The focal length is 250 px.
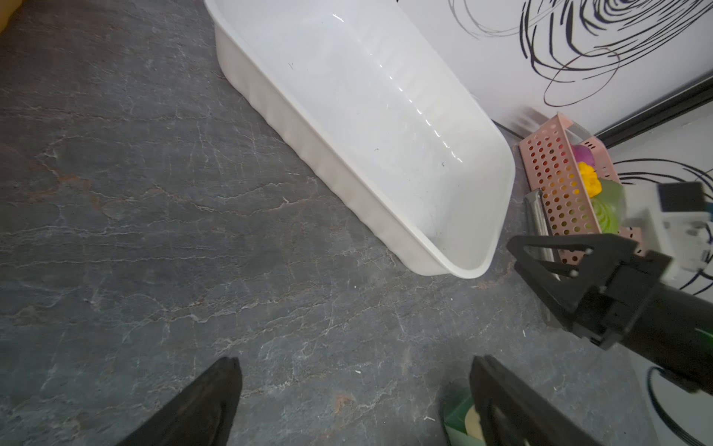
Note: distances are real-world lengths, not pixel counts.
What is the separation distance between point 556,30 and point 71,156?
0.645 m

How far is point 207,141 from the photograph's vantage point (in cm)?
22.6

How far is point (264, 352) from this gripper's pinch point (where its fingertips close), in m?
0.133

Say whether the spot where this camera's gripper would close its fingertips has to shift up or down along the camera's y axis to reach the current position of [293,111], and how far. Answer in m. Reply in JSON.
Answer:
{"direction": "up", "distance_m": 0.137}

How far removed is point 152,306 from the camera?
0.175m

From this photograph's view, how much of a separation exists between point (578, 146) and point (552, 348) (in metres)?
0.404

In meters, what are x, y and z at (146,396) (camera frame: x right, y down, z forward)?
(-0.133, 0.103, 0.160)

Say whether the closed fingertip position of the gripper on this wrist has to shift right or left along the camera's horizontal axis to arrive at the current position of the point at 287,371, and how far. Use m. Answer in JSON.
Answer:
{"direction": "left", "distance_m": 0.053}

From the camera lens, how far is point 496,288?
360mm

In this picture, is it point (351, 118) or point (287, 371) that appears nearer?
point (287, 371)

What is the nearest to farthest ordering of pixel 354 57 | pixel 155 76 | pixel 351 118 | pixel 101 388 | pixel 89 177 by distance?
pixel 101 388
pixel 89 177
pixel 155 76
pixel 351 118
pixel 354 57

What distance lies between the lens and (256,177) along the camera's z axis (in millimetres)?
238

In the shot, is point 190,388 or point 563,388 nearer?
point 190,388

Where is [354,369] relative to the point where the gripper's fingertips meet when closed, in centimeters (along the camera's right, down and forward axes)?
(0.1, 7.3, 13.3)

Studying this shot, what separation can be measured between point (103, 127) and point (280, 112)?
13.4 centimetres

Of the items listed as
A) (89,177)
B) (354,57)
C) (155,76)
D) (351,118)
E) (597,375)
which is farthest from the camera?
(597,375)

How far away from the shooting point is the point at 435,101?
1.215ft

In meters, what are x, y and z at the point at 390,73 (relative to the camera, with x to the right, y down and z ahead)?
(0.055, -0.212, 0.371)

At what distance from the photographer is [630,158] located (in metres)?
0.583

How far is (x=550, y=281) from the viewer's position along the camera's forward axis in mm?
221

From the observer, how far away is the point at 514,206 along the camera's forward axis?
1.475ft

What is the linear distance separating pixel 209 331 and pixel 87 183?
0.435 ft

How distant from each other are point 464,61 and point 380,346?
478 mm

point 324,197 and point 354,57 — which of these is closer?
point 324,197

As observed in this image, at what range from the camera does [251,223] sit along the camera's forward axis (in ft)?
0.733

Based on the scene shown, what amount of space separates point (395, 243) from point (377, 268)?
35 mm

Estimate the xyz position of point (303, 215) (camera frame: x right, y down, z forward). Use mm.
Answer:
(-50, -9, 250)
